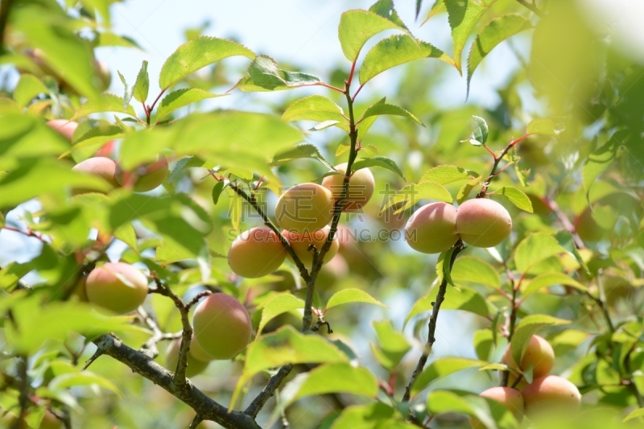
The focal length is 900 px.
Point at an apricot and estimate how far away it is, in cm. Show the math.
Location: (221, 326)
Edges: (212, 294), (231, 358)
Size in pixels = √((231 − 212)² + (358 − 294)²) = 67 px
Actual size ≈ 4.1 cm
Distance from the camera = focal length × actual size / size in pixels = 900 × 4.1 / 67 = 55.1 cm
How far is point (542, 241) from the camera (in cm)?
56.5
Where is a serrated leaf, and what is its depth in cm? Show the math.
Location: (396, 55)
Edges: (360, 66), (439, 49)
Size in pixels = √((439 − 360)² + (66 − 49)²) = 81 px
Actual size ≈ 4.4 cm
Distance from the camera = focal length × actual size / size in pixels = 900 × 4.4 / 81 = 48.9 cm
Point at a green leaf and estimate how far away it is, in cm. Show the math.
Location: (198, 58)
Edges: (159, 73), (238, 43)
Size in pixels = √((238 − 159)² + (73 − 43)²) = 85 px
Actual size ≈ 4.8 cm
Distance from the camera = focal length × actual size / size in pixels = 900 × 4.8 / 85 = 50.8 cm
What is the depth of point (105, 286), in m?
0.543
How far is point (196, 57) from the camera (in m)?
0.510
